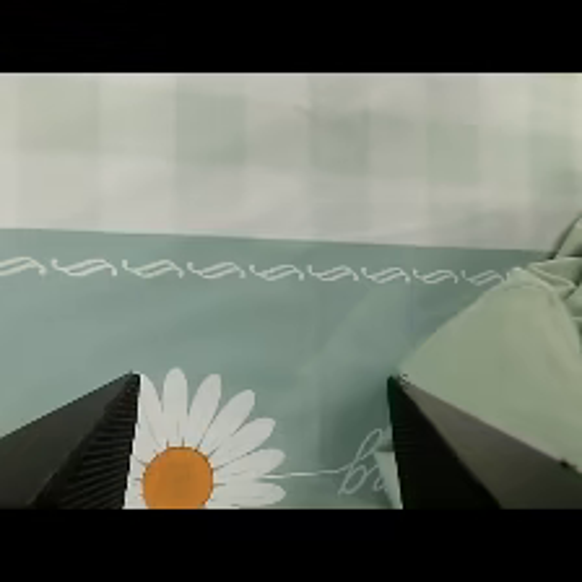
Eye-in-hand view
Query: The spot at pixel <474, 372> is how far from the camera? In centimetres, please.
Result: 38.9
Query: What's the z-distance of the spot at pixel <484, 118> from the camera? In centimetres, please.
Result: 39.9
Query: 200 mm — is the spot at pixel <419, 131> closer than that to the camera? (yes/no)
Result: no
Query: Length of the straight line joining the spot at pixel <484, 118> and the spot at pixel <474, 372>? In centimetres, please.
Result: 16.2
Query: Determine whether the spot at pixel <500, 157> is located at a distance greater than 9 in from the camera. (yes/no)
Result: yes
